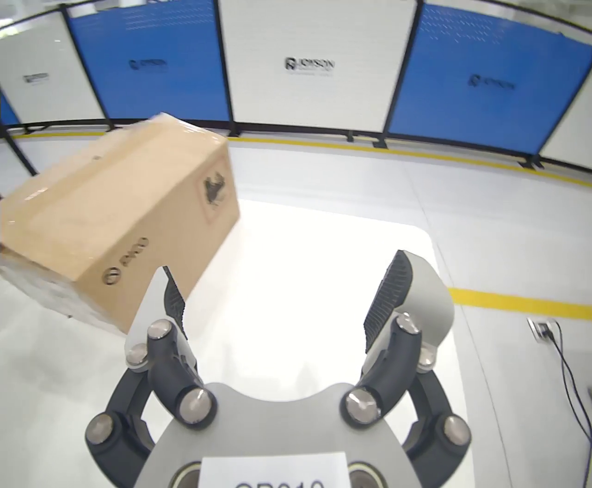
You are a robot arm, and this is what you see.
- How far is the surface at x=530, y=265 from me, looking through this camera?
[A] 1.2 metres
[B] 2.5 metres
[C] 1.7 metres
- A
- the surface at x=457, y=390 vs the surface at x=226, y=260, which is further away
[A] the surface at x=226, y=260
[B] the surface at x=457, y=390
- A
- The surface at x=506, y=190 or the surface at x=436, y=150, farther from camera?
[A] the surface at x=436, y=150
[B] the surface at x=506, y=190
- A
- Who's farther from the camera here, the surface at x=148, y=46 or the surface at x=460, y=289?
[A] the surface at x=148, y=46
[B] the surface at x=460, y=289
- A
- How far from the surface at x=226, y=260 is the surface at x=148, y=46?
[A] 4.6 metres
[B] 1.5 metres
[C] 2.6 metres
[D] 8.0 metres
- C
